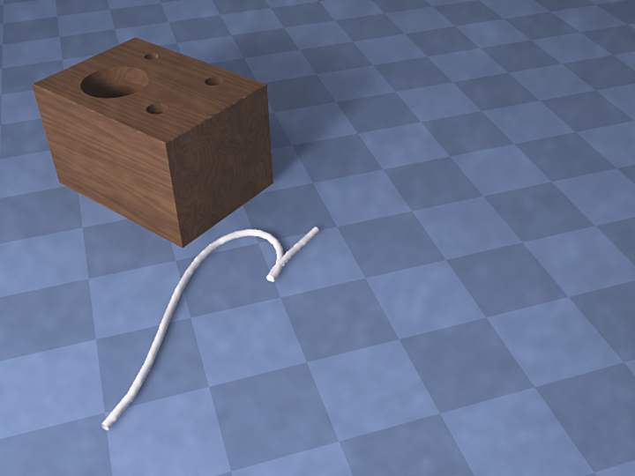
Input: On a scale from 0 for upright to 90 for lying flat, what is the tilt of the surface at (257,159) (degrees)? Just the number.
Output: 0
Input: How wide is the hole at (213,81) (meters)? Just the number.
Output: 0.010
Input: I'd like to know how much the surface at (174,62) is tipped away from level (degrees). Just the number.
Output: 0
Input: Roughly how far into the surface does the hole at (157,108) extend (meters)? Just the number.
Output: 0.006
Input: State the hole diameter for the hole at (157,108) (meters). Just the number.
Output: 0.012
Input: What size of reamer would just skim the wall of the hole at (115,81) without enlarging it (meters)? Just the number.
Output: 0.037
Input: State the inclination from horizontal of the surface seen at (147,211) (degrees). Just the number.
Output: 90
